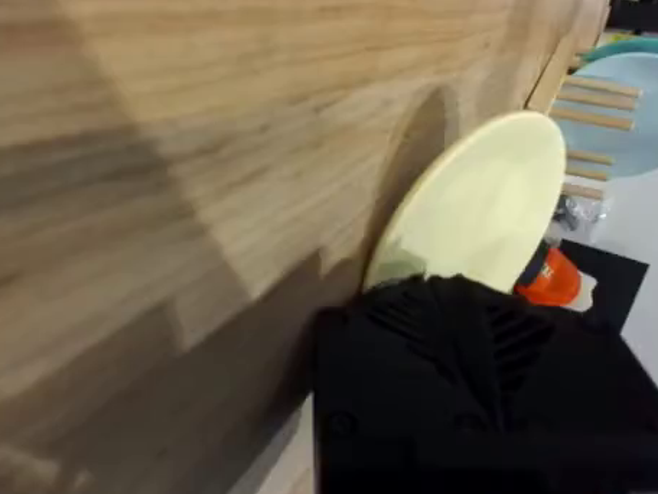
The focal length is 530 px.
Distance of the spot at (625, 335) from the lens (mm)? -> 2508
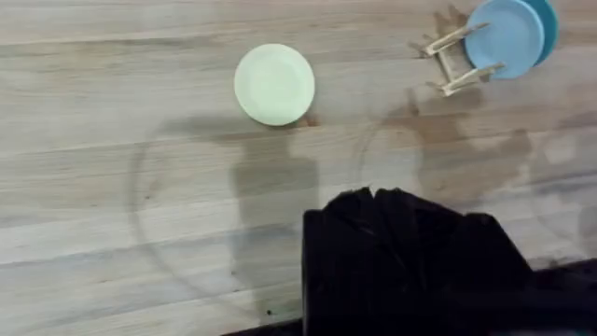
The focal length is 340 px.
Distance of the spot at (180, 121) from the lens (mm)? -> 470
